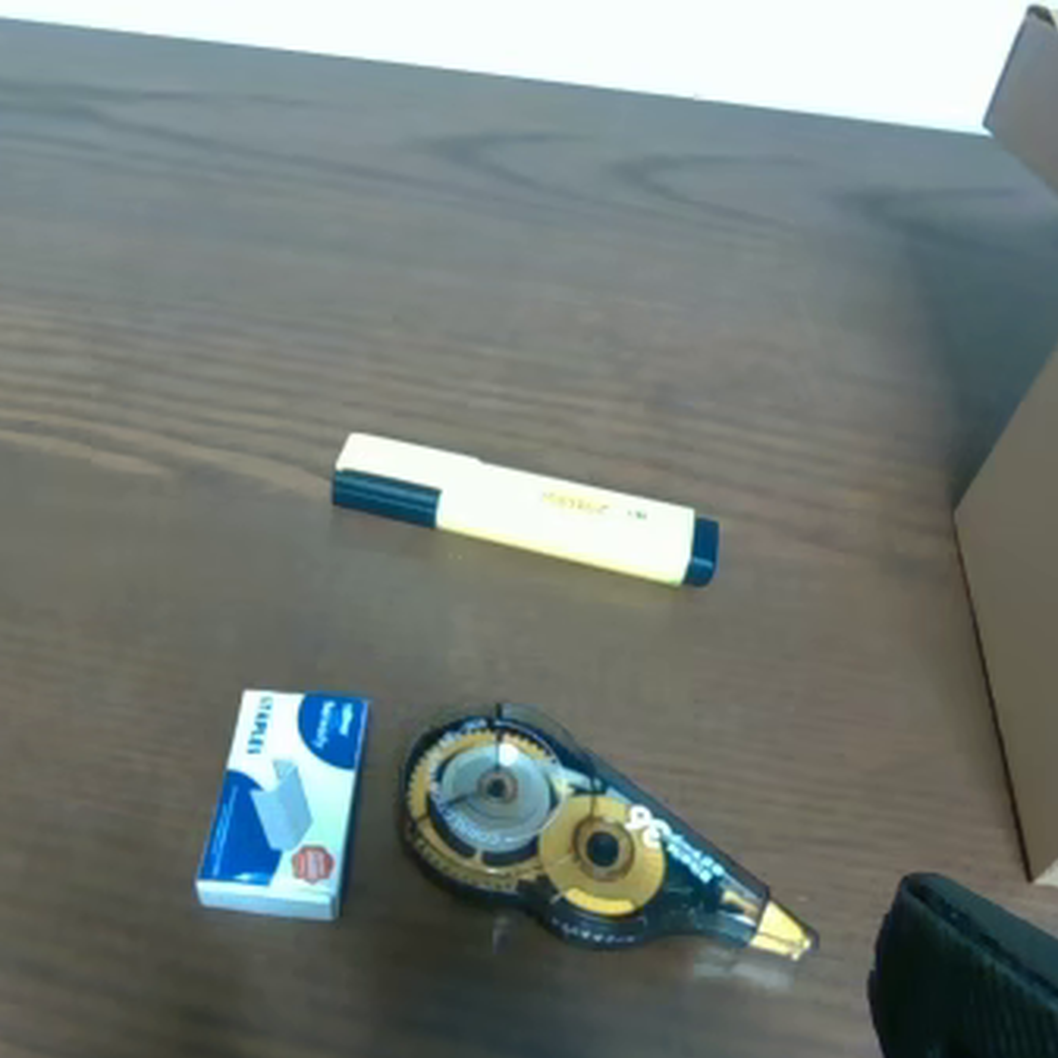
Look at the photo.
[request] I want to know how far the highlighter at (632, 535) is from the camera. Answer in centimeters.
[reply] Measured from the camera, the highlighter at (632, 535) is 30.1 cm away.
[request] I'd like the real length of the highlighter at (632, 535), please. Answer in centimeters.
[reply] Based on the photo, the length of the highlighter at (632, 535) is estimated at 11.6 cm.
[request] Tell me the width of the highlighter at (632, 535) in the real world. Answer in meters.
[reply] The highlighter at (632, 535) is approximately 0.023 m in width.
